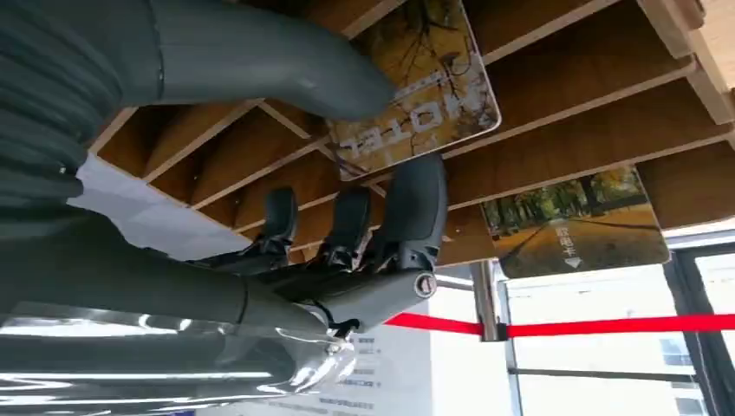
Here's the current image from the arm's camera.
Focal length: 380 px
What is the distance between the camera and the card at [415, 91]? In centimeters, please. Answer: Roughly 11.2 centimeters.
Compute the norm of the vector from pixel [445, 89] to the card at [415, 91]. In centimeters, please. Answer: Around 0.9 centimeters, point to point.
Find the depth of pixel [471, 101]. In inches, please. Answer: It's roughly 4.1 inches from the lens.
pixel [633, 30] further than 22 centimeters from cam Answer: Nope
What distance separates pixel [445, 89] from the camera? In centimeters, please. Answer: Its depth is about 10.7 centimeters.
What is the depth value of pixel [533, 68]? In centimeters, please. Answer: Looks like 12.9 centimeters.
